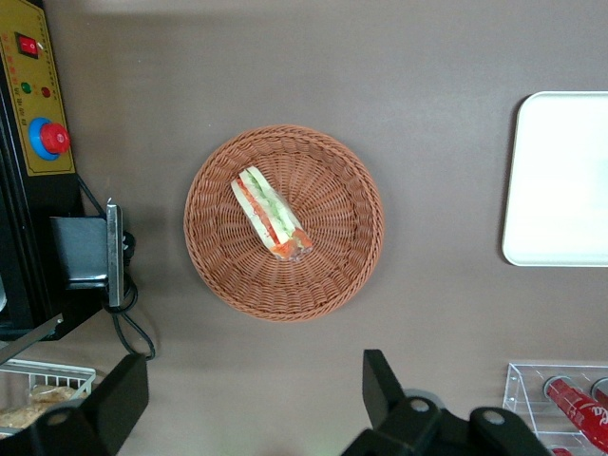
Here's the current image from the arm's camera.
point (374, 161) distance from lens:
57 cm
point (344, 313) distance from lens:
62 cm
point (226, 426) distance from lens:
68 cm
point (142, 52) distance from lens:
55 cm
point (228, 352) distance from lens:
65 cm
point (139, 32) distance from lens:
54 cm
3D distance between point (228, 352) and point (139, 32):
53 cm
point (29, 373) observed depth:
65 cm
